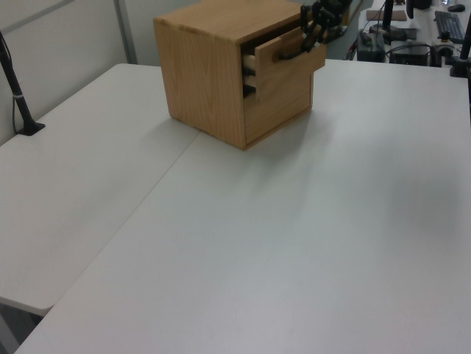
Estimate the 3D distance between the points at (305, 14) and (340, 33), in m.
0.10
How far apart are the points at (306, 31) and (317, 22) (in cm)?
4.2
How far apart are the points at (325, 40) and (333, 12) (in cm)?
8.2
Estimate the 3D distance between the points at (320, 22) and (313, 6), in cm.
4.4
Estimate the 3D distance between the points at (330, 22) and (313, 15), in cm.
4.6
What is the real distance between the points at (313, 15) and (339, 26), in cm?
7.3
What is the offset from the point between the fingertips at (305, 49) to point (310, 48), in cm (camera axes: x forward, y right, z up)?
-1.7, 0.9, -0.3
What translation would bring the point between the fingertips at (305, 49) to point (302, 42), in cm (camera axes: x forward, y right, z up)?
-1.4, -1.0, 1.4
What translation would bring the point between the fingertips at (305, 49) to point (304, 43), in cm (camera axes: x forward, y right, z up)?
-1.9, -0.7, 1.0
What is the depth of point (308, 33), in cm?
116.8
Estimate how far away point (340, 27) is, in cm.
113.7
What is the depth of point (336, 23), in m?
1.13
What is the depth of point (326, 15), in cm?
112.7
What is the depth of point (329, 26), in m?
1.14
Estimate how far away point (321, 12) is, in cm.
112.8
